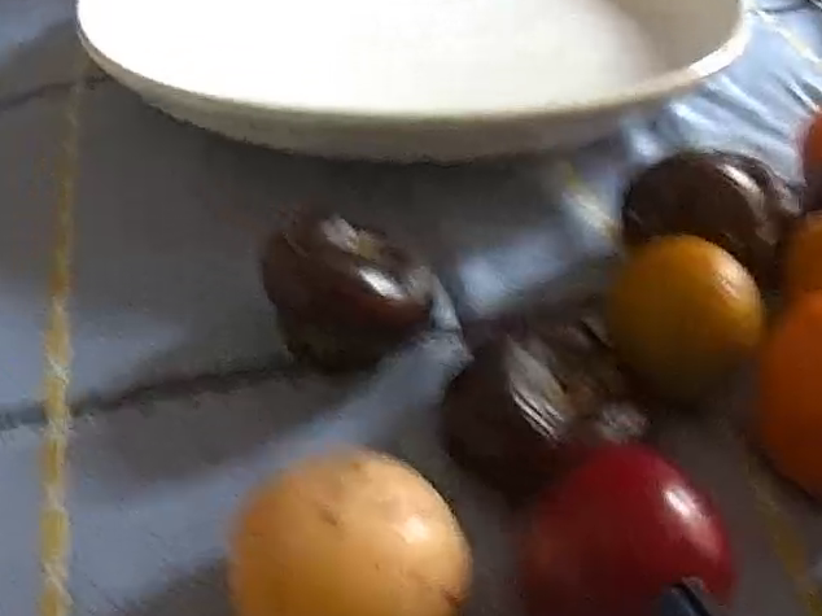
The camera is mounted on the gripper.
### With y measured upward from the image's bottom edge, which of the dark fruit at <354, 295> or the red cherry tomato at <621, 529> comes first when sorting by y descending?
The dark fruit

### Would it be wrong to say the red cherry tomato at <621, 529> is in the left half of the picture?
Yes

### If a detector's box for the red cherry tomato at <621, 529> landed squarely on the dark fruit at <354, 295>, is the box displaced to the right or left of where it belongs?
Left

